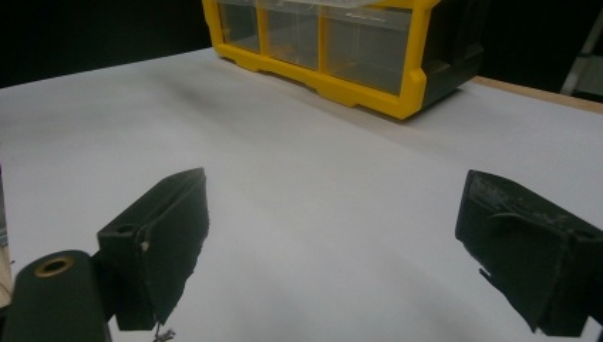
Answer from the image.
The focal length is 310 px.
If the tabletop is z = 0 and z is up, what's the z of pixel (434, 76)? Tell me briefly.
Pixel (434, 76) is 47 millimetres above the tabletop.

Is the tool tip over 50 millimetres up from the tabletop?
Yep

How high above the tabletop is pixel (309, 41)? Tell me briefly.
Pixel (309, 41) is 59 millimetres above the tabletop.

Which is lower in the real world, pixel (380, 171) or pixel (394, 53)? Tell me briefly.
The one that's lower is pixel (380, 171).

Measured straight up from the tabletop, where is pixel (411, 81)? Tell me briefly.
Measured up from the tabletop, pixel (411, 81) is at 48 millimetres.

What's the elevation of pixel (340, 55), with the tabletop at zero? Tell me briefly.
Pixel (340, 55) is 51 millimetres above the tabletop.

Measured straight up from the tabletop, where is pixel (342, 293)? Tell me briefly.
Relative to the tabletop, the height of pixel (342, 293) is 0 millimetres.

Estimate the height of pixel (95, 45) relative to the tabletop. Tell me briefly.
Pixel (95, 45) is 33 millimetres above the tabletop.

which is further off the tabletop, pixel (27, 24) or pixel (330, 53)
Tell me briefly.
Of pixel (27, 24) and pixel (330, 53), pixel (27, 24) is higher.

